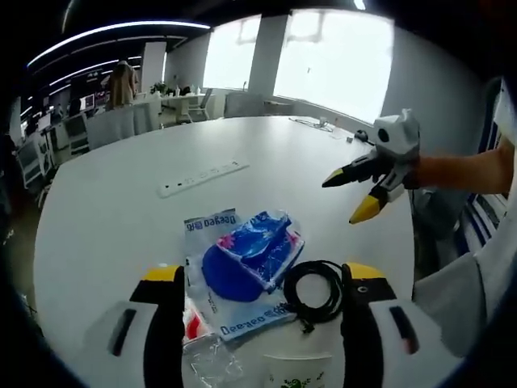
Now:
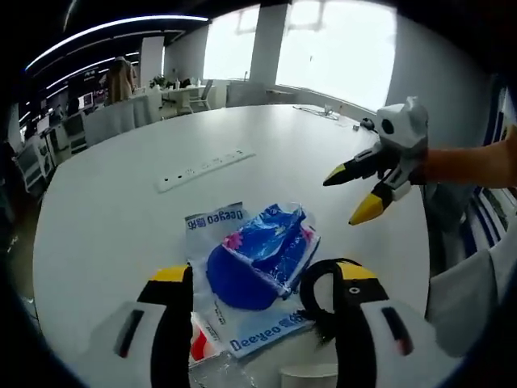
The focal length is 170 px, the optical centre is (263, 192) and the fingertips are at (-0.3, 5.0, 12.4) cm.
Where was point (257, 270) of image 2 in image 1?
[245, 265]
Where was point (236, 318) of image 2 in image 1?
[226, 307]
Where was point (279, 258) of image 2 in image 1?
[266, 257]
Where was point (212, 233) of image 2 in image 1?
[208, 234]
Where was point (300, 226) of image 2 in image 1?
[285, 231]
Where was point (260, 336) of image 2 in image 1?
[246, 324]
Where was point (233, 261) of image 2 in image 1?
[226, 258]
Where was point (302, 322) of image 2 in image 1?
[284, 314]
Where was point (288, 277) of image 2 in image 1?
[273, 274]
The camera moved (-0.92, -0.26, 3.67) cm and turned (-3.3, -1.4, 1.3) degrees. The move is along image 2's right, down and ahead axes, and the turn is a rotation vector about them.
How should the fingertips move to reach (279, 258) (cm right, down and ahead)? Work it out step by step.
Match in image 1: (266, 257)
Lens distortion: small
Corrected for the turn = (266, 257) rotated by (3.3, 1.4, -1.3) degrees = (271, 246)
Parallax in y = 246 - 258 = -12 px
Pixels from centre = 246 - 192 = 54 px
Depth = (focal length * move down - pixels from centre * move ahead) / parallax = (170 * (-0.26) - 54 * 3.67) / (-12) = (-44.2 - 198.18) / (-12) = -242.38 / (-12) = 20.2 cm
Right of the camera ~ 2.1 cm
Down from the camera ~ 8.3 cm
From the fingertips = (right, down, depth) - fingertips = (2.1, 8.3, 20.2) - (-0.3, 5.0, 12.4) = (2.4, 3.3, 7.8) cm
Between the fingers? no
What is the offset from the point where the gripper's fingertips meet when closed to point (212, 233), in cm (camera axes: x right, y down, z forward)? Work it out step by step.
Match in image 1: (208, 234)
Lens distortion: small
Corrected for the turn = (208, 234) rotated by (3.3, 1.4, -1.3) degrees = (214, 225)
Parallax in y = 225 - 233 = -8 px, too small to triangulate
Depth ~ 23.7 cm
Right of the camera ~ -7.4 cm
Down from the camera ~ 6.0 cm
From the fingertips = (right, down, depth) - fingertips = (-7.4, 6.0, 23.7) - (-0.3, 5.0, 12.4) = (-7.1, 1.0, 11.3) cm
Between the fingers? no
